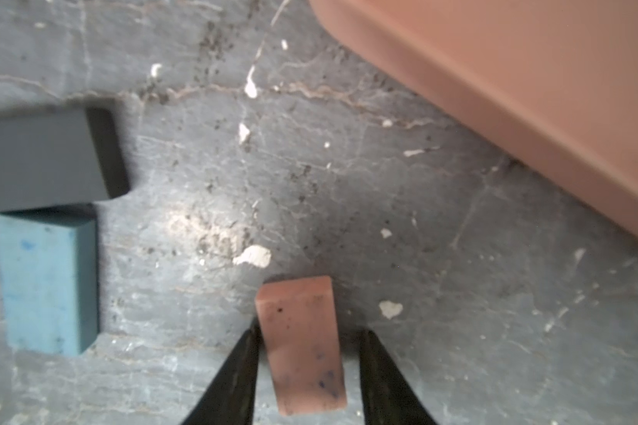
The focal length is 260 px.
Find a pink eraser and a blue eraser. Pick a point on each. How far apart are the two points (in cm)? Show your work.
Pink eraser: pixel (296, 310), depth ≈ 8.4 cm
Blue eraser: pixel (46, 240), depth ≈ 8.0 cm
Gap across the image ≈ 7.9 cm
Depth gap = 8.4 - 8.0 = 0.4 cm
Straight-line distance = √(gap across the image² + depth gap²) = √(7.9² + 0.4²) = 7.9 cm
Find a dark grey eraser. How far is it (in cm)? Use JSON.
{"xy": [46, 159], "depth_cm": 7.4}
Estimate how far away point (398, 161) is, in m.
0.083
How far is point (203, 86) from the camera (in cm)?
7.9
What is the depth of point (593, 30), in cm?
7.3
